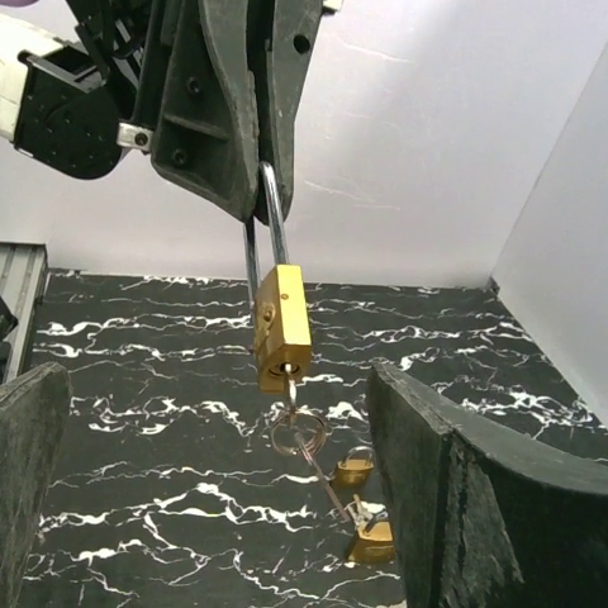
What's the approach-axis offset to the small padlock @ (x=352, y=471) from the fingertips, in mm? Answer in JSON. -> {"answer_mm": 140}
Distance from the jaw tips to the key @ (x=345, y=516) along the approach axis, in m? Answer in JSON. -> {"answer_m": 0.103}
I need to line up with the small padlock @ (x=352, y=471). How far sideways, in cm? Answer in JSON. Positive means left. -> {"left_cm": -11.6}
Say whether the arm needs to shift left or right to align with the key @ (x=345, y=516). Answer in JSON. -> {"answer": "right"}
